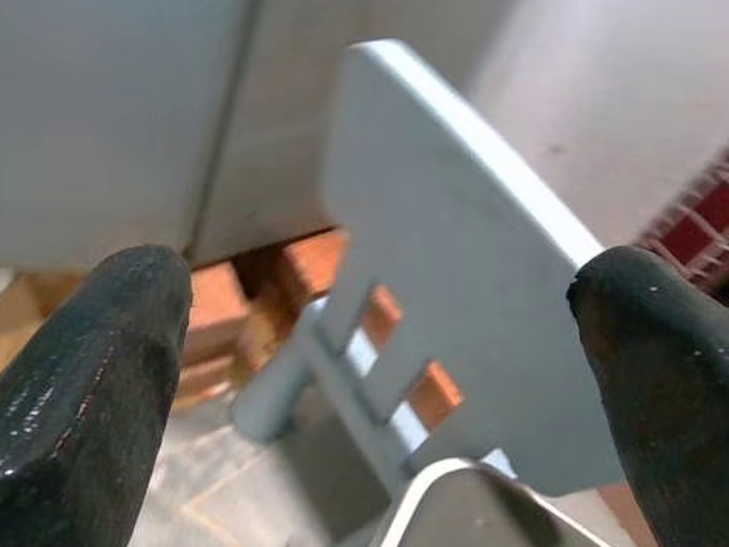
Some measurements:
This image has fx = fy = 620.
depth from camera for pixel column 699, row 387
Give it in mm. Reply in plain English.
Pixel column 699, row 387 lies at roughly 72 mm from the camera.
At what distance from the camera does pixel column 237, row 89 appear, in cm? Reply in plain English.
Pixel column 237, row 89 appears at a camera distance of 55.9 cm.
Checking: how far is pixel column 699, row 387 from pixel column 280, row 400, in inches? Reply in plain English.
The estimated distance from pixel column 280, row 400 to pixel column 699, row 387 is 30.0 in.
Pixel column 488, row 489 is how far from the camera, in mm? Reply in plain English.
Looking through the camera, pixel column 488, row 489 is about 475 mm away.
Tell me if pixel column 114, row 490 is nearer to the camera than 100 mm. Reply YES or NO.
YES.
